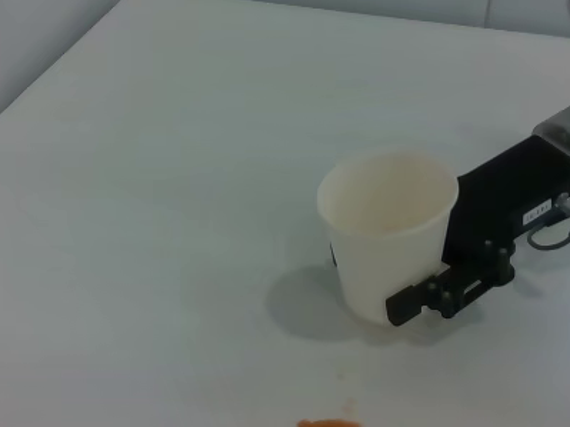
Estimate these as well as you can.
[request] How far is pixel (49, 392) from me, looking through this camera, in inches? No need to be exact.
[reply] Roughly 18 in.
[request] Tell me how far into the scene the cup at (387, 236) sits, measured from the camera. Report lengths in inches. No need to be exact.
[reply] Depth: 18 in.
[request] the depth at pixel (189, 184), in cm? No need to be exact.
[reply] 64 cm.
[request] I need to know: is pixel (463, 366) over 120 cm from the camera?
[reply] no
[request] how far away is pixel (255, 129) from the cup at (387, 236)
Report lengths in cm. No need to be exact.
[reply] I get 27 cm.
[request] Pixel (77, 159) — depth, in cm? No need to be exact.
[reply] Estimated at 66 cm.
